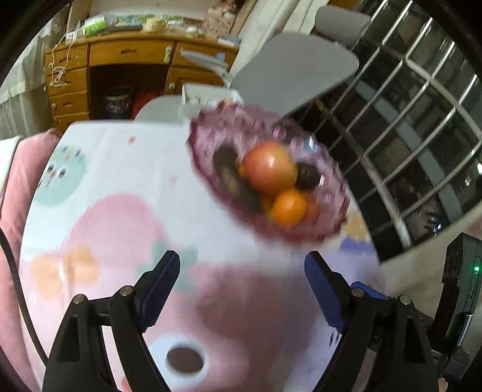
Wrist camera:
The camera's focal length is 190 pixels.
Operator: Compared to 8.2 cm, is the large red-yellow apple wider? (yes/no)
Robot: no
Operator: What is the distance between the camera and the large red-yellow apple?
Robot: 20.5 cm
